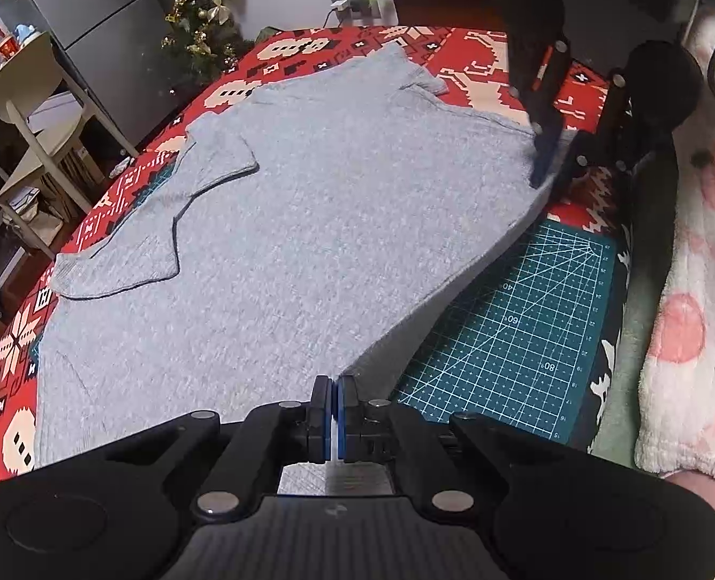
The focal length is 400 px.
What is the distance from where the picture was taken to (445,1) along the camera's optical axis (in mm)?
662

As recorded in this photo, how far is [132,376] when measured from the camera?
10.09 inches

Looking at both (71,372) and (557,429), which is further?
(71,372)

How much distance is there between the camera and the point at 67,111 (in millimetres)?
1160

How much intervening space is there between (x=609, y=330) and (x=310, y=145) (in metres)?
0.288

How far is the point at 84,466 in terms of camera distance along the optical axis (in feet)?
0.194

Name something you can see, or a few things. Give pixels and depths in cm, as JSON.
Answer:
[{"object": "red cloth", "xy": [472, 53], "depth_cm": 39.6}, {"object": "grey shirt", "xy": [317, 219], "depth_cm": 29.6}]

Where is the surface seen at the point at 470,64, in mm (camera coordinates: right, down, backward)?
(129, -252, -382)

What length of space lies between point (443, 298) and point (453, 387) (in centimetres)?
5.2

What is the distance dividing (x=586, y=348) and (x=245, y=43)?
1.733 metres

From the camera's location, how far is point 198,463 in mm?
75

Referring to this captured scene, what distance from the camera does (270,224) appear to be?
0.304 meters

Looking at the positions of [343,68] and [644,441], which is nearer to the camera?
[644,441]

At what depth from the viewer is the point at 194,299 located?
28.1cm

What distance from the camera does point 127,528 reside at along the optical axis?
0.153 ft

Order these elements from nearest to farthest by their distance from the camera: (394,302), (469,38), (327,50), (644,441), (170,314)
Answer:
(644,441) < (394,302) < (170,314) < (469,38) < (327,50)

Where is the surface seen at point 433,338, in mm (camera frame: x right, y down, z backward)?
(44, 28, -225)

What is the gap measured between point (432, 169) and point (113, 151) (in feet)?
5.591
